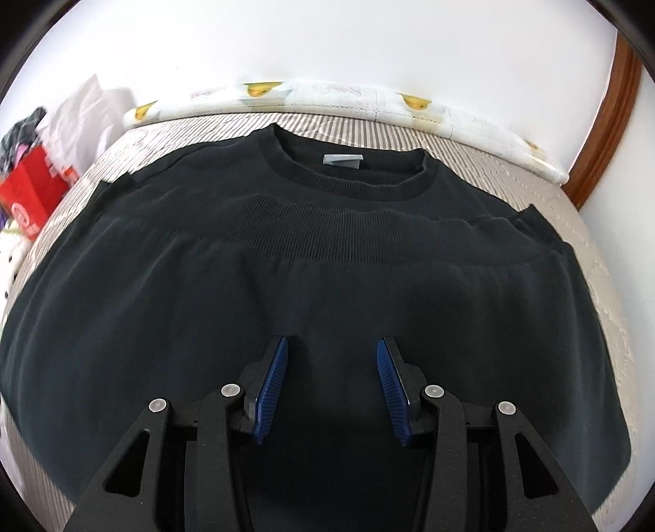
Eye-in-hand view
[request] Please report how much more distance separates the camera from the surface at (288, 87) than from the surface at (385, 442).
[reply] 21.0 cm.
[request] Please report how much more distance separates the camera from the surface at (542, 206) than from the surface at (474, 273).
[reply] 12.1 cm.
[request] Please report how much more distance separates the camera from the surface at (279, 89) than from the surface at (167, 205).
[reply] 13.6 cm.
